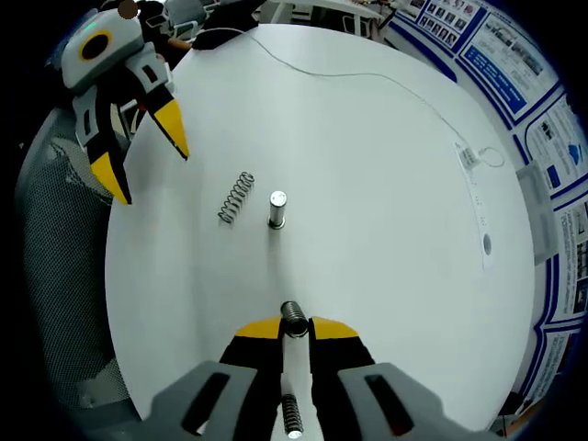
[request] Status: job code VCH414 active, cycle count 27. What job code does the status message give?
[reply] The job code is VCH414.
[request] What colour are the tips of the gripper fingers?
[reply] Yellow
[request] Which one is more in the foreground, the loose spring seen at [236, 197] or pixel [317, 162]?
[reply] the loose spring seen at [236, 197]
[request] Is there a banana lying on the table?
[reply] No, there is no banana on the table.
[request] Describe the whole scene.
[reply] A gripper reaches over a white table on which a coiled spring and a shiny metal cylinder sit close together. A second gripper is visible at the upper left, near a dark mesh surface. A white power strip with a cable lies on the right of the table, and printed posters or panels stand beyond it.
